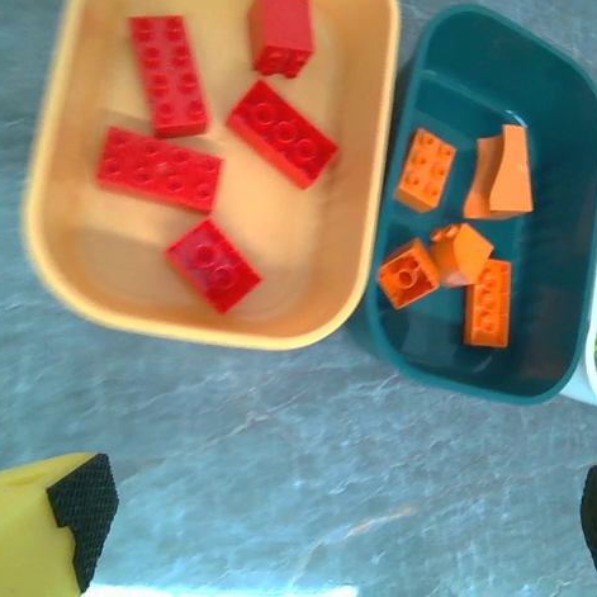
Is the gap between the fingertips and the dark teal tub at (552, 154) smaller than 900 millimeters?
A. Yes
B. No
A
Is the gap between the fingertips and the light orange tub at (195, 331) smaller than 290 millimeters?
A. Yes
B. No
A
